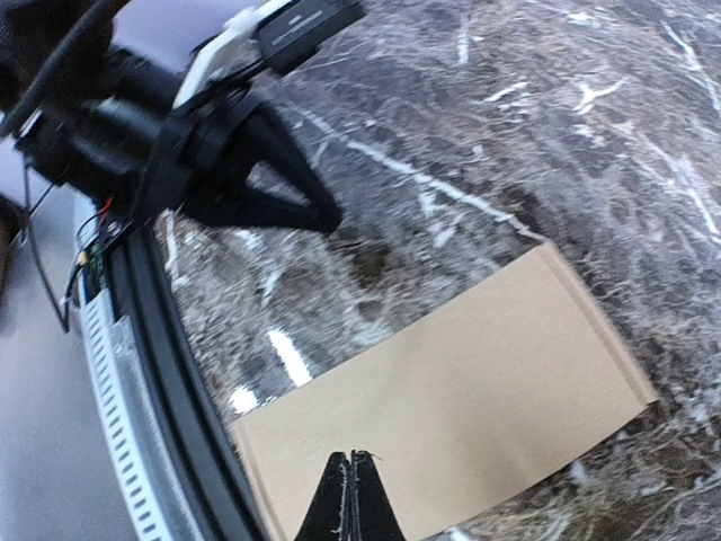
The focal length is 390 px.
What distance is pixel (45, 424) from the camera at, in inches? 12.3 in
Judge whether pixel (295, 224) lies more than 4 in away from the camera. Yep
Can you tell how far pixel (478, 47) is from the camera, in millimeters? 298 mm
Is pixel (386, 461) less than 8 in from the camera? Yep
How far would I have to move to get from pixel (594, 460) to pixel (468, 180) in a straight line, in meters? 0.191 m
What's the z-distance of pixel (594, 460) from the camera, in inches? 6.2 in
